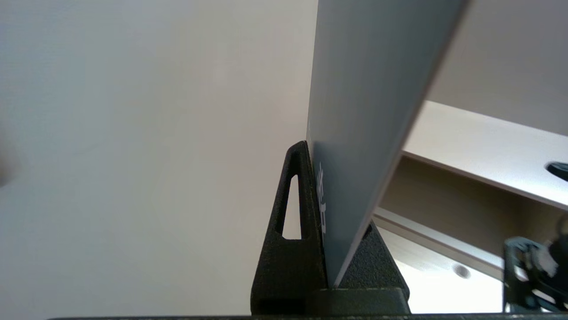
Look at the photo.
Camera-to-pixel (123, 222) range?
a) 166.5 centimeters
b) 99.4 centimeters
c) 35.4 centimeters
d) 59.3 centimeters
c)

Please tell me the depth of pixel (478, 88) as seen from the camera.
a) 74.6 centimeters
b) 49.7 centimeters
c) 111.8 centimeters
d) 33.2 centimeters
c)

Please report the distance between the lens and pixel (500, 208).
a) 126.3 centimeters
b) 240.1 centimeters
a)

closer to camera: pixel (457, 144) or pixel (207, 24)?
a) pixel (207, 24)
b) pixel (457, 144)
a)

